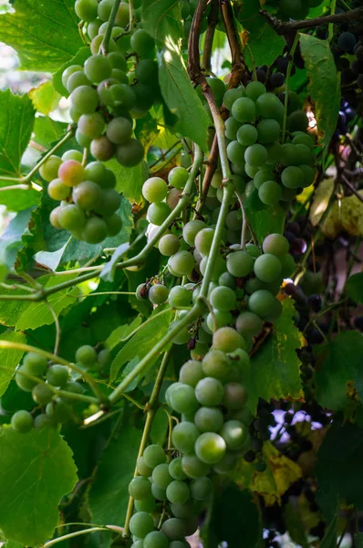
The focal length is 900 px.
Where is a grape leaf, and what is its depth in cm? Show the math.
Pixel: (322, 84)
Opposite edges: (315, 36), (326, 153)
Apparent span = sqrt((326 - 315)**2 + (153 - 36)**2) = 118 px
Physical span ~ 8.1 cm
Distance = focal length * physical span / apparent span = 900 * 8.1 / 118 = 61.8 cm
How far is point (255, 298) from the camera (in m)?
0.491
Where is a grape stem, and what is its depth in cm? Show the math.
Pixel: (147, 429)
Opposite edges: (123, 535), (165, 353)
Apparent span = sqrt((165 - 123)**2 + (535 - 353)**2) = 187 px
Physical span ~ 11.9 cm
Distance = focal length * physical span / apparent span = 900 * 11.9 / 187 = 57.3 cm
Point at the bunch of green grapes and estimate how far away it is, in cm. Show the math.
Pixel: (266, 144)
Opposite edges: (241, 86), (292, 198)
Apparent span = sqrt((292 - 241)**2 + (198 - 86)**2) = 123 px
Physical span ~ 7.5 cm
Distance = focal length * physical span / apparent span = 900 * 7.5 / 123 = 54.9 cm
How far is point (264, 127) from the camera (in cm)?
54.0
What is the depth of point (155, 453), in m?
0.530
